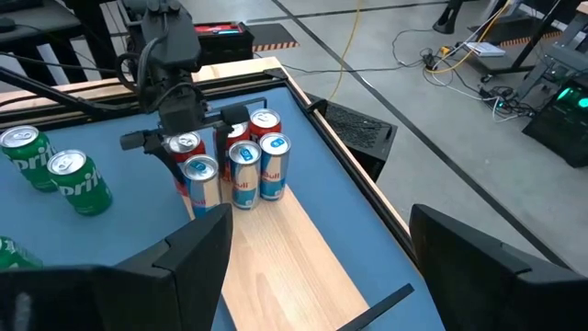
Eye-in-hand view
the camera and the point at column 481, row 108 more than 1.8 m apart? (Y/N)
Y

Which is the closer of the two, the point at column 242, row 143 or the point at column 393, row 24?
The point at column 242, row 143 is closer.

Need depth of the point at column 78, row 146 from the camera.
0.666 m or so.

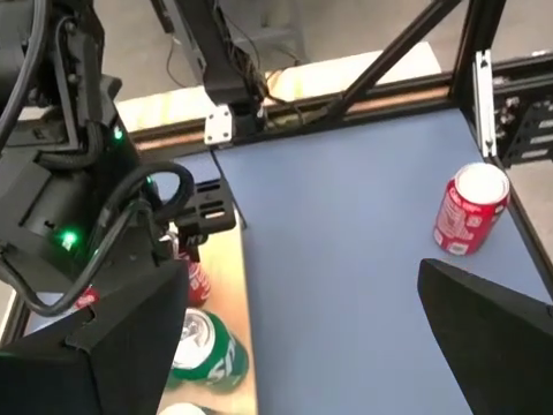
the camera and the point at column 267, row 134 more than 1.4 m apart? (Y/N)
N

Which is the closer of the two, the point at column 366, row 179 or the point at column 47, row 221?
The point at column 47, row 221 is closer.

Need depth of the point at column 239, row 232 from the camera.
0.527 m or so.

